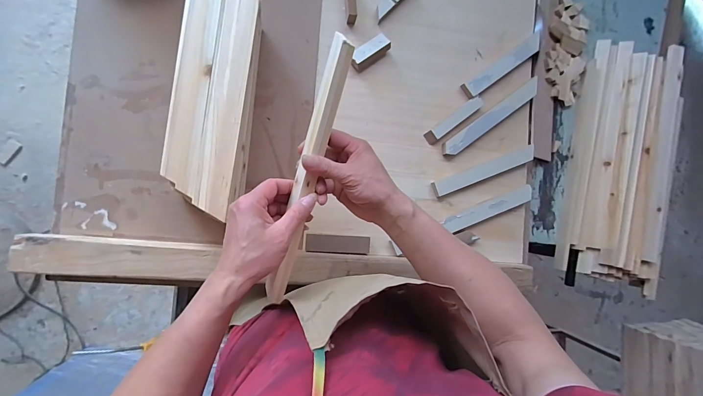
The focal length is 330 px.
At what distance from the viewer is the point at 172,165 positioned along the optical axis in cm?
47.3

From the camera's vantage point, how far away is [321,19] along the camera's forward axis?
0.597m

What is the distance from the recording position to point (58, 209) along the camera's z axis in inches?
20.77

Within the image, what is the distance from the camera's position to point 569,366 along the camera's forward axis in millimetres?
334

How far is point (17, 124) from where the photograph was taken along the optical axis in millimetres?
1270

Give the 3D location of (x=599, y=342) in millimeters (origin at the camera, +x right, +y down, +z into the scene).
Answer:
(1267, 737, 1670)

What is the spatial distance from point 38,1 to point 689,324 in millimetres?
2439

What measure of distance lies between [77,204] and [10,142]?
3.787 feet

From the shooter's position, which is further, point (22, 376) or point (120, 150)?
point (22, 376)

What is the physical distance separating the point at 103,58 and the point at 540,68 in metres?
0.810

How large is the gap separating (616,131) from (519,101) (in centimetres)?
25.4

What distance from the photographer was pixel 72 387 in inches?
39.58

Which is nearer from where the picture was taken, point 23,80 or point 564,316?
point 23,80

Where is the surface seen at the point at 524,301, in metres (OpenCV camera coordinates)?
(0.215, 0.129, 0.407)

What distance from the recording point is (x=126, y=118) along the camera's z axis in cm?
54.8

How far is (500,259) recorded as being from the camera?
62.6cm

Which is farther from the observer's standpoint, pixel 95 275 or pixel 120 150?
pixel 120 150

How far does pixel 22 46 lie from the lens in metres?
1.278

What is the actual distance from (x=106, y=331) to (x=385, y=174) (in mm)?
1462

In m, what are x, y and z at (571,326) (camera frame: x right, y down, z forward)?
(1.139, 0.665, 1.690)

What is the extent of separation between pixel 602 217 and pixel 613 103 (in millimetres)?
248

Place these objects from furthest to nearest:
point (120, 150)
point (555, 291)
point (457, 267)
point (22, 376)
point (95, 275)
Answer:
point (555, 291) → point (22, 376) → point (120, 150) → point (95, 275) → point (457, 267)

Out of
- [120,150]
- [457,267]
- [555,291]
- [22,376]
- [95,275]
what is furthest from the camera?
[555,291]
